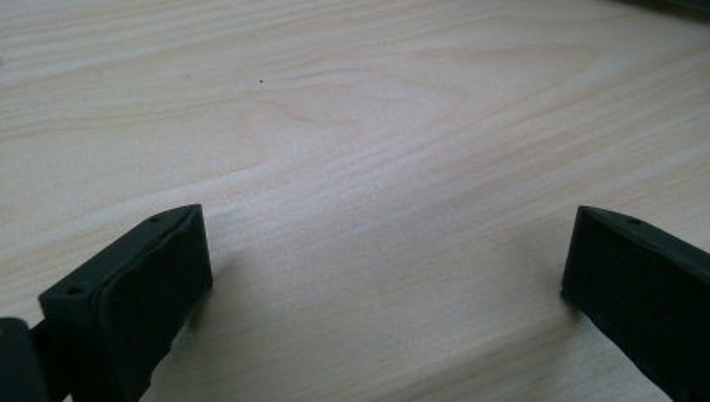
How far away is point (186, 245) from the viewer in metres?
0.075

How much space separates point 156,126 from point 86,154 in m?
0.023

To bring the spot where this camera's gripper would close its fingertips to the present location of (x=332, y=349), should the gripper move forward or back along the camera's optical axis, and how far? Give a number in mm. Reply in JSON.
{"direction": "back", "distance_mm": 23}

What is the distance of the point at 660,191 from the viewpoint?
108 millimetres

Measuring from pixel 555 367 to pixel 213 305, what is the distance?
86mm

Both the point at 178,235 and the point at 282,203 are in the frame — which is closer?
the point at 178,235

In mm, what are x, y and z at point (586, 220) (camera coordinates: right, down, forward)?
(50, 4, 77)

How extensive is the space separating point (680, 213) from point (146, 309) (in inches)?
5.45

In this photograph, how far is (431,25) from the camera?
0.459ft

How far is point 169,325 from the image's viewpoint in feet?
0.227

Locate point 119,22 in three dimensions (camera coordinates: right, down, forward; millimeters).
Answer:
(-92, -70, 141)

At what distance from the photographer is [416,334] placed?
0.090 metres

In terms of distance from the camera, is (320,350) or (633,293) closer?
(633,293)

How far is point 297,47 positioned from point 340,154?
0.050m

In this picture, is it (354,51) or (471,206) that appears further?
(354,51)

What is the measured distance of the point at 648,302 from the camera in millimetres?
65

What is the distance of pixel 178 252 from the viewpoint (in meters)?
0.072

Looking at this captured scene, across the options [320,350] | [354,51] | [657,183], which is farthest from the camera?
[354,51]

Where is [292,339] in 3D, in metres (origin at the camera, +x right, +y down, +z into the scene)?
(-0.016, 0.034, 0.090)

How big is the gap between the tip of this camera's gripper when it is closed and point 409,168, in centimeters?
1.4

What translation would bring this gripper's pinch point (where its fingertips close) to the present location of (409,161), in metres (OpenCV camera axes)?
(0.007, -0.014, 0.001)

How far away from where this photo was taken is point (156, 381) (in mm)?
85

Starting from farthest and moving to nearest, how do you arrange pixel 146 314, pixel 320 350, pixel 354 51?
pixel 354 51, pixel 320 350, pixel 146 314

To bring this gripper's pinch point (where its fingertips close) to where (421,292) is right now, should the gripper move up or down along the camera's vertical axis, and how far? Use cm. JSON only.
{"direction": "down", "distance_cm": 2.2}

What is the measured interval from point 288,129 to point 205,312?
6.0 centimetres

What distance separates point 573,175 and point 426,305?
0.062 metres

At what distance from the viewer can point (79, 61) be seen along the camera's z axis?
13.2 cm
